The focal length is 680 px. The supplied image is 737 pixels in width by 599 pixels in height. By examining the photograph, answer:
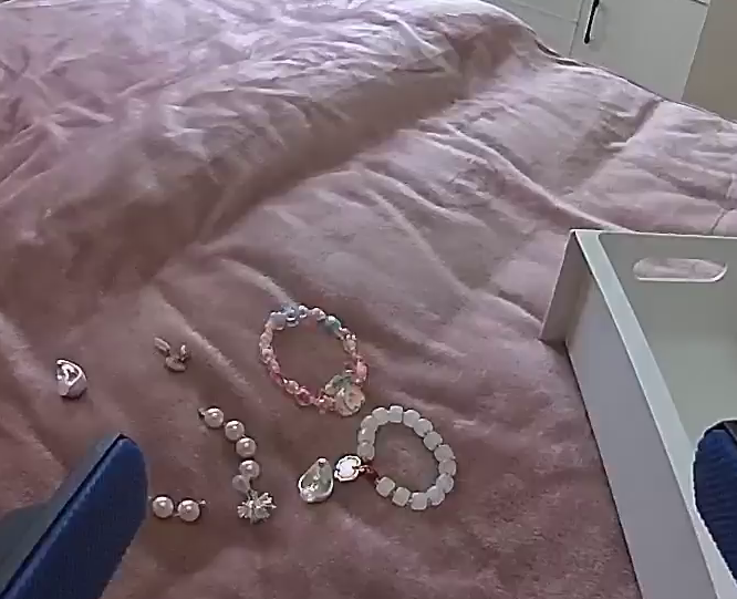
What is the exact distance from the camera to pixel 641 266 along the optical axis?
0.456 m

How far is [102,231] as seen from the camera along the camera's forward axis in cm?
47.7

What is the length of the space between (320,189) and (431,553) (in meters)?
0.327

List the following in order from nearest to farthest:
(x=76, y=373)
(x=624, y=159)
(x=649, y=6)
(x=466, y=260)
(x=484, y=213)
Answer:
(x=76, y=373), (x=466, y=260), (x=484, y=213), (x=624, y=159), (x=649, y=6)

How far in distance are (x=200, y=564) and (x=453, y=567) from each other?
0.133 metres

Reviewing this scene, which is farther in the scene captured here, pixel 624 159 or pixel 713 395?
pixel 624 159

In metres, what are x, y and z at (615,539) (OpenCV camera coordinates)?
(0.142, 0.144, 0.364)

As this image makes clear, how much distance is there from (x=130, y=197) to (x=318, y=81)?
256 mm

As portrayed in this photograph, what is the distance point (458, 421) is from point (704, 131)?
2.194ft

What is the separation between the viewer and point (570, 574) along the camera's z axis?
1.138 ft

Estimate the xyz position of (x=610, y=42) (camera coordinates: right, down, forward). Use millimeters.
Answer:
(652, -691, 1666)

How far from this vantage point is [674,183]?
2.299 ft

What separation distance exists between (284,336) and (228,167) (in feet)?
0.610

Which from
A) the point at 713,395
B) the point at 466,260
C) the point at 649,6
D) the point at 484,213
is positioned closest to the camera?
the point at 713,395

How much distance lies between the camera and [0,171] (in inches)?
22.42

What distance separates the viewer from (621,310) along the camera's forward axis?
0.373 meters

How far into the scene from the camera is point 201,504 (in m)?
0.351

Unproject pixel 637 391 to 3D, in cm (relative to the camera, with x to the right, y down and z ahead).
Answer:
(14.5, 5.2, 34.8)

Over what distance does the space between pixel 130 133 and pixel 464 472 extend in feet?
1.360

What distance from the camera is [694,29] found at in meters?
1.493

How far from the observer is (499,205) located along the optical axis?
59.6cm

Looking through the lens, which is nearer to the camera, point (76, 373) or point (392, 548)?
point (392, 548)

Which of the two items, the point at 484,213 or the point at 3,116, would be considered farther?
the point at 3,116
